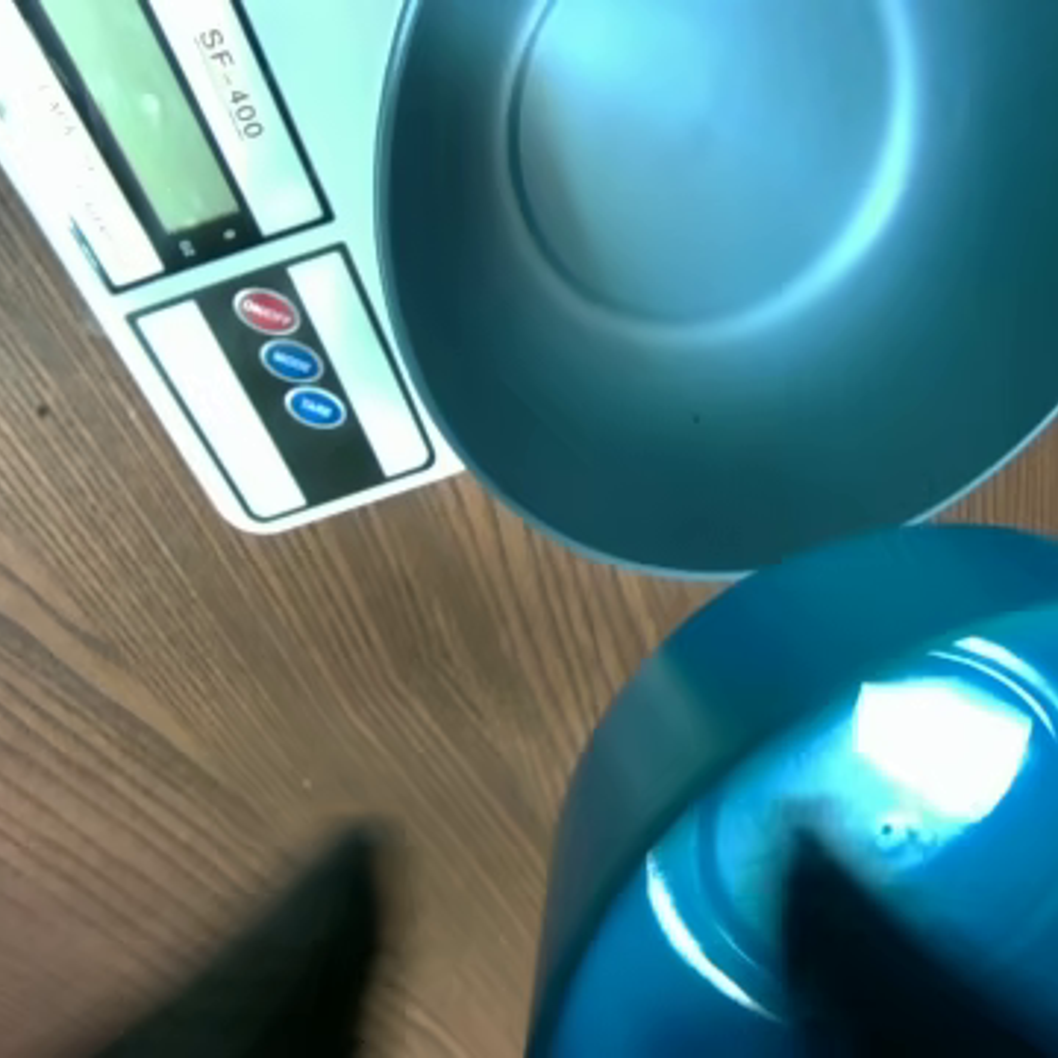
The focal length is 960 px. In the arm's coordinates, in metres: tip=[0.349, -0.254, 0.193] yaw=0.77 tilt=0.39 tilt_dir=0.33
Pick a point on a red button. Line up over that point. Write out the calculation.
Red button: pixel (263, 307)
Spot straight below the gripper: (336, 264)
Offset right in the picture: about -0.019 m
Offset up in the picture: about -0.009 m
Picture right, in the arm's axes = (cos(yaw), sin(yaw)) = (cos(0.77), sin(0.77)) = (0.718, 0.696)
Picture up, in the arm's axes = (-sin(yaw), cos(yaw)) = (-0.696, 0.718)
Move = offset right * picture right + offset up * picture up = -0.019 * (0.718, 0.696) + (-0.009) * (-0.696, 0.718) = (-0.007, -0.020) m
Goal = tip + move = (0.349, -0.254) + (-0.007, -0.020) = (0.342, -0.274) m
Length of the move = sqrt((-0.007)^2 + (-0.020)^2) = 0.021 m
Lined up to begin with (within 0.02 m)? 0.021 >= 0.02, so no
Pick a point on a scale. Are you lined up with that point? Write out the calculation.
Scale: pixel (171, 116)
Spot straight below the gripper: (336, 264)
Offset right in the picture: about -0.030 m
Offset up in the picture: about 0.036 m
Picture right, in the arm's axes = (cos(yaw), sin(yaw)) = (cos(0.77), sin(0.77)) = (0.718, 0.696)
Picture up, in the arm's axes = (-sin(yaw), cos(yaw)) = (-0.696, 0.718)
Move = offset right * picture right + offset up * picture up = -0.030 * (0.718, 0.696) + 0.036 * (-0.696, 0.718) = (-0.047, 0.005) m
Goal = tip + move = (0.349, -0.254) + (-0.047, 0.005) = (0.302, -0.249) m
Length of the move = sqrt((-0.047)^2 + 0.005^2) = 0.047 m
Lined up (within 0.02 m)? 0.047 >= 0.02, so no
